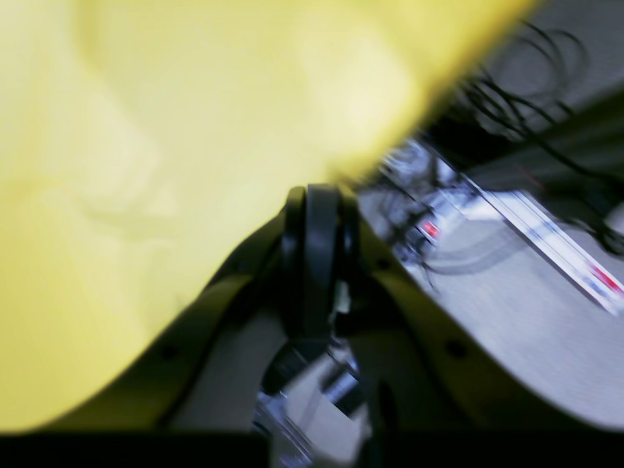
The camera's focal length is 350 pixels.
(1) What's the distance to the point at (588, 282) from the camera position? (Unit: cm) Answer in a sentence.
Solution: Seen from the camera, the point at (588, 282) lies at a depth of 81cm.
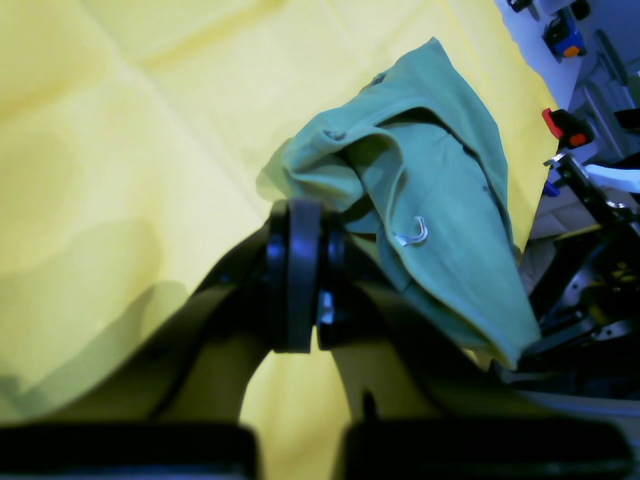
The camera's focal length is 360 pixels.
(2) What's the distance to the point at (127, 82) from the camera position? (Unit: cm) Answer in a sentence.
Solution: Seen from the camera, the point at (127, 82) lies at a depth of 21cm.
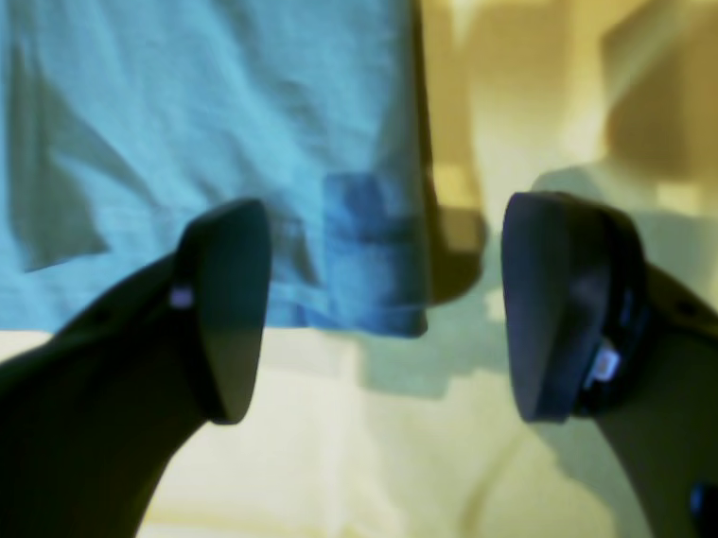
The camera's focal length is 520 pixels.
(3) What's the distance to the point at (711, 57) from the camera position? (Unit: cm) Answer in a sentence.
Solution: Seen from the camera, the point at (711, 57) lies at a depth of 11cm.
